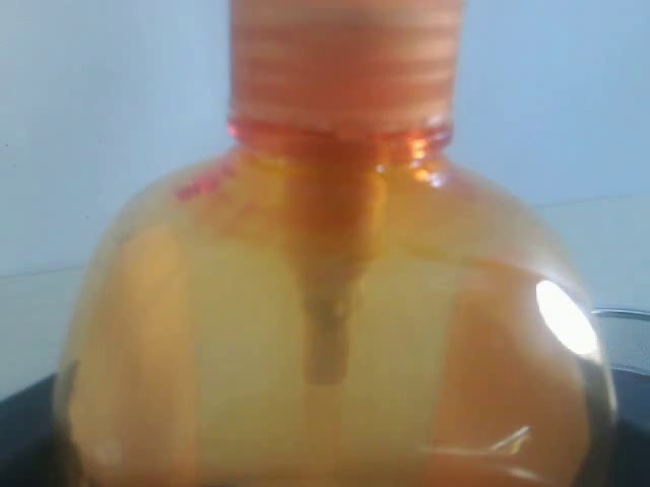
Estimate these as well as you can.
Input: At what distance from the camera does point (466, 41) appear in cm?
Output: 46.3 cm
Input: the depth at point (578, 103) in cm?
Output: 54.4 cm
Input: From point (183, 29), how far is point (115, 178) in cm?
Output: 13.3 cm
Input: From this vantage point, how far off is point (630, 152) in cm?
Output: 60.9 cm
